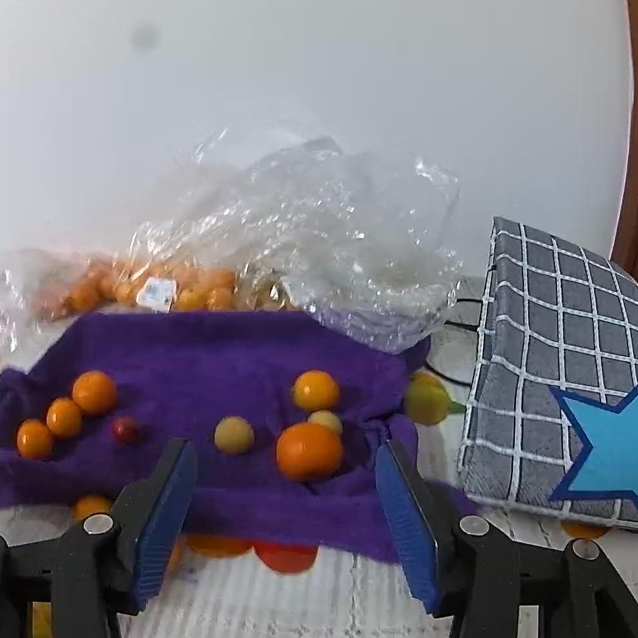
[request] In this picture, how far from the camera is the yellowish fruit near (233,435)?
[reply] The range from the camera to the yellowish fruit near (233,435) is 26.8 centimetres.
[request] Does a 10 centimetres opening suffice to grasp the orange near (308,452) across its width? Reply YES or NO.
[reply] YES.
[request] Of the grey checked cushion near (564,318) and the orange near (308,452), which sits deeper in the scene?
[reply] Of the grey checked cushion near (564,318) and the orange near (308,452), the one farther from the camera is the grey checked cushion.
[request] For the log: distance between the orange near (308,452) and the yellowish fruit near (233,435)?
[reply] A string stretched from the orange near (308,452) to the yellowish fruit near (233,435) would measure 6.0 centimetres.
